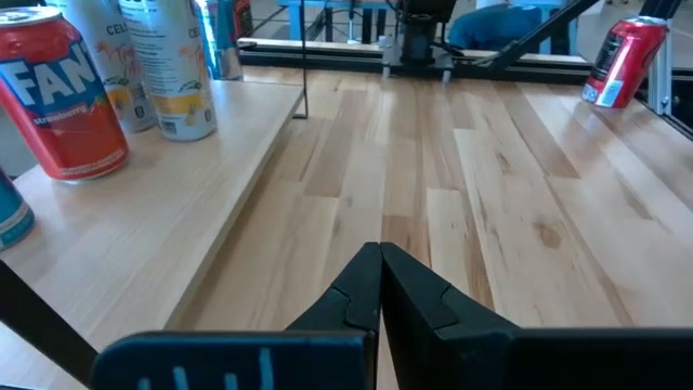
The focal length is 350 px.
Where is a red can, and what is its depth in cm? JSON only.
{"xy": [633, 41], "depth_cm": 48.3}
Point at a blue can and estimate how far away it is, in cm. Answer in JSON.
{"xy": [17, 211], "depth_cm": 23.3}
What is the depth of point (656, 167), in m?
0.416
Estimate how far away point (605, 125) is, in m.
0.501
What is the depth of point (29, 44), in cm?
22.8
